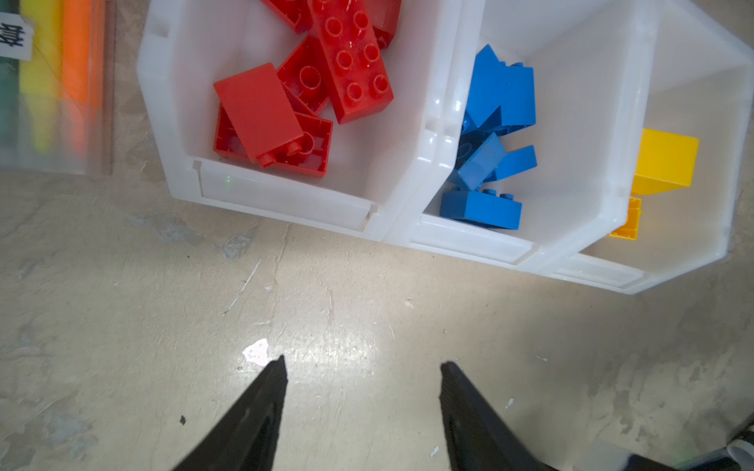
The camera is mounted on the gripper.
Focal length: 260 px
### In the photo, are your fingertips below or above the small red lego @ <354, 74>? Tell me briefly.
In the photo, the fingertips are below the small red lego @ <354, 74>.

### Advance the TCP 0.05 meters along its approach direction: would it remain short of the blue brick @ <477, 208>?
yes

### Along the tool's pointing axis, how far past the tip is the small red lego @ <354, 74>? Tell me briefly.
0.106 meters along the approach axis.

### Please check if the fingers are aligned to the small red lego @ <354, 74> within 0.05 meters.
no

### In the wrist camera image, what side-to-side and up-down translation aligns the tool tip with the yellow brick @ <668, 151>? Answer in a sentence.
Adjust 0.209 meters to the right and 0.051 meters up.

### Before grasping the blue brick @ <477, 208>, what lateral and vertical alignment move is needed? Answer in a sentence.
I'd say 0.083 meters to the right and 0.017 meters up.

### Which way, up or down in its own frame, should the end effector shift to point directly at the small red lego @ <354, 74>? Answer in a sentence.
In the gripper frame, pointing straight at the small red lego @ <354, 74> requires the gripper to move up.

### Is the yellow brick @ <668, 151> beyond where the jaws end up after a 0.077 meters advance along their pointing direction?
yes

